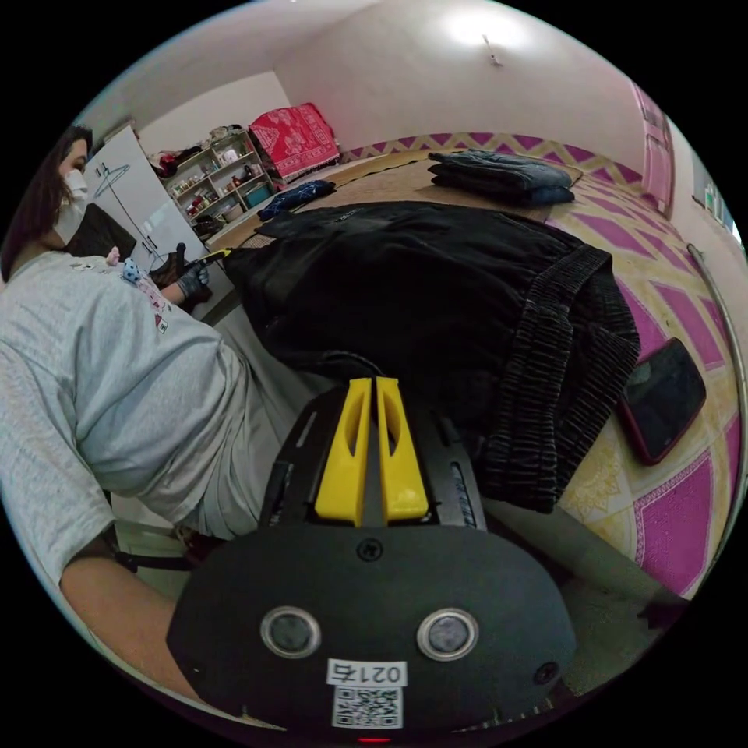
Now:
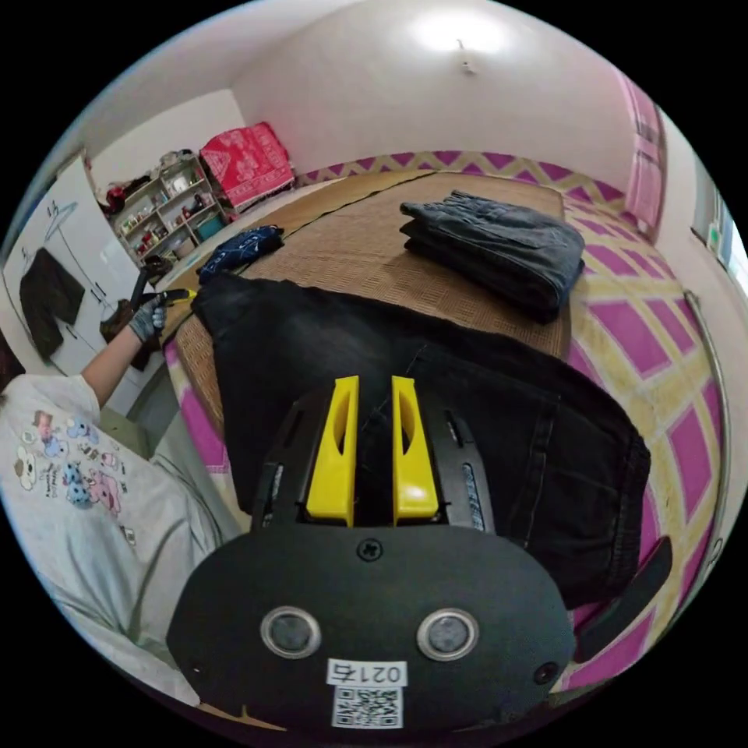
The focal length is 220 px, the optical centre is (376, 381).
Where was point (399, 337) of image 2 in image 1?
[420, 209]
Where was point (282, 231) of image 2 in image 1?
[333, 183]
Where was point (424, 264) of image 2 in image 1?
[444, 188]
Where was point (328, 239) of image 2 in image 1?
[373, 185]
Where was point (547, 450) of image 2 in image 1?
[518, 239]
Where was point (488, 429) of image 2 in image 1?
[474, 231]
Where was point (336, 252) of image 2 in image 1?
[380, 189]
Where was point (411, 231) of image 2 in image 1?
[436, 170]
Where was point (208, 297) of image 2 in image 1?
[271, 223]
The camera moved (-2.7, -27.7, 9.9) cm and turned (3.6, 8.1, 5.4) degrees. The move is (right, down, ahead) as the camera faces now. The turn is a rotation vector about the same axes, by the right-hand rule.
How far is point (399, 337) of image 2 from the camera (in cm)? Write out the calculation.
In image 1: (420, 209)
Lens distortion: too large to triangulate
Estimated depth ≈ 30.6 cm
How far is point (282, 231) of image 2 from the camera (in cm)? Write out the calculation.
In image 1: (333, 183)
Lens distortion: too large to triangulate
Estimated depth ≈ 75.6 cm
